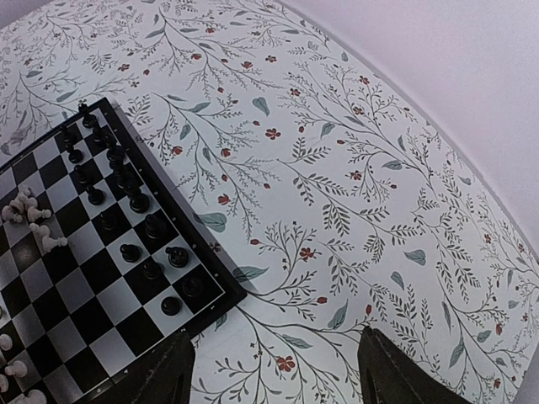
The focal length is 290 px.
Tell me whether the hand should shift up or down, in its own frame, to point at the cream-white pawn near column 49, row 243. For pointing at the cream-white pawn near column 49, row 243, the required vertical shift in the gripper's frame is down.
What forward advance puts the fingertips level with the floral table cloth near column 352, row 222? I'd say 7.6 in.
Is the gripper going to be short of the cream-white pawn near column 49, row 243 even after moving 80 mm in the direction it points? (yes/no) yes
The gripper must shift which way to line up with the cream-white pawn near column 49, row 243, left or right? The cream-white pawn near column 49, row 243? left.
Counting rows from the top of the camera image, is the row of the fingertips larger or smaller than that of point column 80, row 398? The row number is smaller for the fingertips.
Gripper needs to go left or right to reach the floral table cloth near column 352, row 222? Easy: right.
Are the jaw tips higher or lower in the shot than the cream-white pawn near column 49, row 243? In the shot, the jaw tips appear lower than the cream-white pawn near column 49, row 243.
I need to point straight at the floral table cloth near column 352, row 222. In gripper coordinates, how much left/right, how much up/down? You'd move 3.4 in to the right and 2.3 in down.
